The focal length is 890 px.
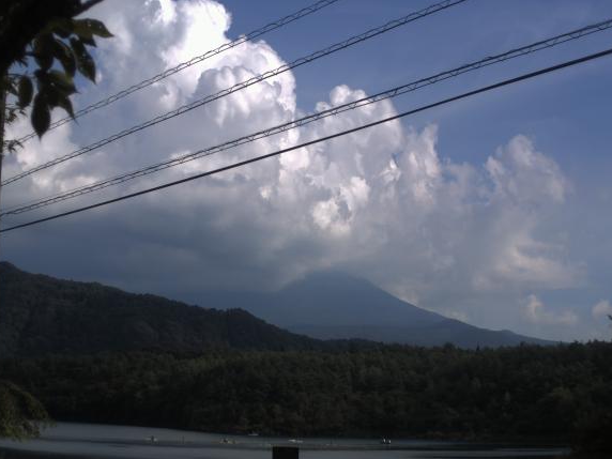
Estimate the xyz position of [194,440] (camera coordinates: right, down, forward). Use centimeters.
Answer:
(-871, 1643, 6960)

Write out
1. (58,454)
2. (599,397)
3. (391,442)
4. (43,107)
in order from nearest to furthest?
(43,107) → (58,454) → (599,397) → (391,442)

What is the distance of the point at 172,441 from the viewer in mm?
67927

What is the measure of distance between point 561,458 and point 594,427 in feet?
10.3

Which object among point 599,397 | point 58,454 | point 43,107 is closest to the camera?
point 43,107

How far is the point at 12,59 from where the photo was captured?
4655mm

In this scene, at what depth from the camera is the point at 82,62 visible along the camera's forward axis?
17.0 feet

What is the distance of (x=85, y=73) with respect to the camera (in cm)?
521

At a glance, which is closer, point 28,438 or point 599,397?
point 28,438

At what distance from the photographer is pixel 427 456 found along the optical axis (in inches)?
1942

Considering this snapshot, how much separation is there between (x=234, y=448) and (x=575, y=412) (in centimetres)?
2335

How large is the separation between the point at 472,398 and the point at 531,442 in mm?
9687

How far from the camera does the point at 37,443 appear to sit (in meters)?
61.7

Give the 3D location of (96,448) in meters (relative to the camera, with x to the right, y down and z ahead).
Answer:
(-12.58, 13.19, 53.76)

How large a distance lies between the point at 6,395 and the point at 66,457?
26.1 meters

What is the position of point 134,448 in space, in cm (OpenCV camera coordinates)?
(-1041, 1329, 5414)

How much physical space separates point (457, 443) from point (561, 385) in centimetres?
1005

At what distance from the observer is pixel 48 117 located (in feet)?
16.6

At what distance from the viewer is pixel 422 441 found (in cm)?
7618

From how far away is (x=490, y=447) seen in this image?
207 feet

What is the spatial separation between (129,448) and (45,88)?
51.8m

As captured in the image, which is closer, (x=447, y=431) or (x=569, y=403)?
(x=569, y=403)

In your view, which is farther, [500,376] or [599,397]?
[500,376]
